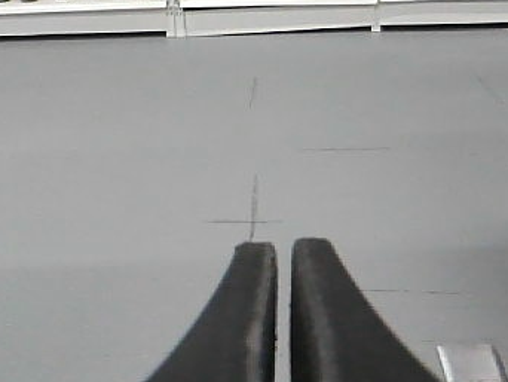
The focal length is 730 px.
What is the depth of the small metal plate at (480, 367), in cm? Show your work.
Actual size ≈ 11.1 cm
Opposite edges: (443, 367), (502, 367)
Size in the image = 502 − 443 = 59 px
Distance from the camera = focal length × actual size / size in the image = 730 × 11.1 / 59 = 137.3 cm
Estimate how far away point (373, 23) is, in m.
3.303
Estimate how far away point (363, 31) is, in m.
3.317
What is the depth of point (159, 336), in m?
1.510
